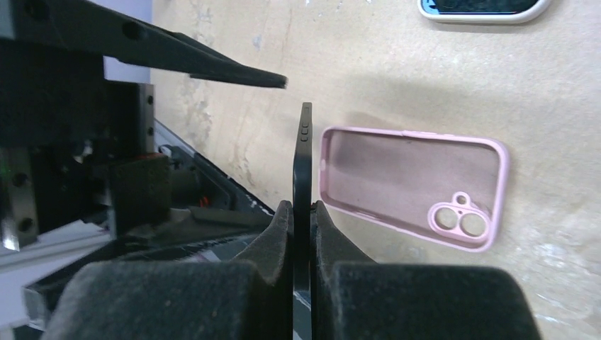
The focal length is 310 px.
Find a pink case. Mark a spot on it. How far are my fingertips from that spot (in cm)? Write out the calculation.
Where the fingertips would meet: at (302, 206), depth: about 15.0 cm
Pink case: at (418, 182), depth: about 23.3 cm
Forward = object depth - fingertip depth = 23.3 - 15.0 = 8.3 cm
Right of the fingertips: about 8.7 cm
Down from the fingertips: about -1.0 cm
Straight-line distance = sqrt(forward^2 + right^2 + down^2) = sqrt(8.3^2 + 8.7^2 + (-1.0)^2) = 12.1 cm
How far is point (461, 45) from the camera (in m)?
0.200
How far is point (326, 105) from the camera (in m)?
0.288
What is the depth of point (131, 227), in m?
0.182
